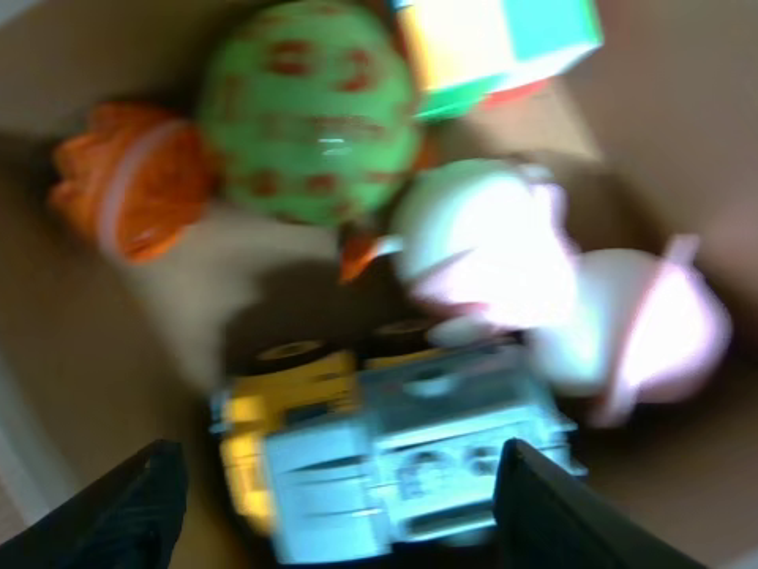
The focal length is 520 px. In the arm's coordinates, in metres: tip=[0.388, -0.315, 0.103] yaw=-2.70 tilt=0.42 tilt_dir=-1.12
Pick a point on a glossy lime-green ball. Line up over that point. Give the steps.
Glossy lime-green ball: pixel (307, 108)
Spot straight below the gripper: (329, 402)
Error right in the image ≈ -0.006 m
Error up in the image ≈ 0.079 m
Image right, in the arm's axes = (cos(yaw), sin(yaw)) = (cos(-2.70), sin(-2.70)) = (-0.904, -0.427)
Image up, in the arm's axes = (-sin(yaw), cos(yaw)) = (0.427, -0.904)
Move = error right × image right + error up × image up = -0.006 × (-0.904, -0.427) + 0.079 × (0.427, -0.904) = (0.039, -0.069) m
New position = tip + move = (0.388, -0.315) + (0.039, -0.069) = (0.427, -0.384) m
Distance to move = √(0.039² + (-0.069)²) = 0.079 m
Lined up before moving (within 0.02 m)? 0.079 ≥ 0.02, so no
